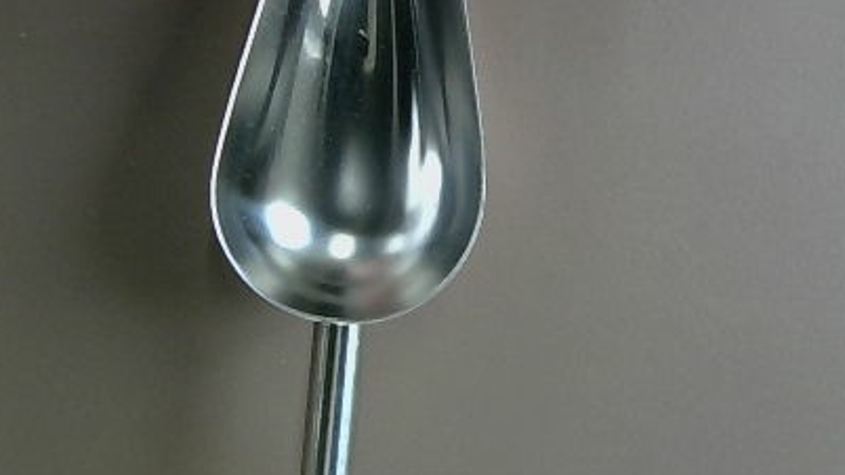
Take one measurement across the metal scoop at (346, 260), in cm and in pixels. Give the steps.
Actual size ≈ 8.3 cm
Endpoints: (216, 229), (444, 284)
Size in the image = √((444 − 216)² + (284 − 229)²) = 235 px
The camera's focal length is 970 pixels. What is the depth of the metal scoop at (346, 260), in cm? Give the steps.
Distance = focal length × actual size / size in the image = 970 × 8.3 / 235 = 34.3 cm
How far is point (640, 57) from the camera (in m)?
0.41
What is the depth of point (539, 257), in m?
0.41
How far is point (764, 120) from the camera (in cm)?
41.6
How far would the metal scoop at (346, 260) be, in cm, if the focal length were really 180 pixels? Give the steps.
Distance = focal length × actual size / size in the image = 180 × 8.3 / 235 = 6.4 cm
